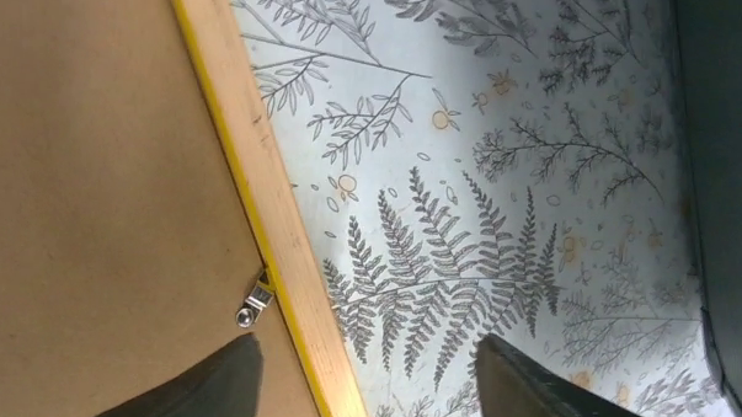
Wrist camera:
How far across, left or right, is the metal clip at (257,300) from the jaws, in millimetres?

In the left-right direction, the metal clip at (257,300) is displaced from the claw by 41 millimetres left.

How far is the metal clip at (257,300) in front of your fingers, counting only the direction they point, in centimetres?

The metal clip at (257,300) lies ahead of the gripper tips, along the gripper axis, by 3.9 centimetres.

